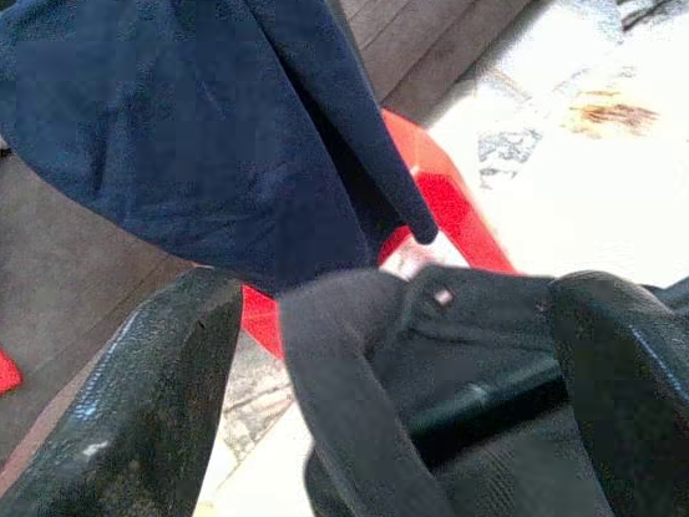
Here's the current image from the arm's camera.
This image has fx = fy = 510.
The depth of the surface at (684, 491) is 6.2 centimetres.
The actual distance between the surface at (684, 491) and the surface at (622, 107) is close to 91.8 centimetres.
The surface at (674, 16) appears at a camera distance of 85.9 centimetres.
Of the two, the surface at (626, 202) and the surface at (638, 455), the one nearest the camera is the surface at (638, 455).
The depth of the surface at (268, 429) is 84.4 centimetres.
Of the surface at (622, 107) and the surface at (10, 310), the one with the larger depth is the surface at (622, 107).
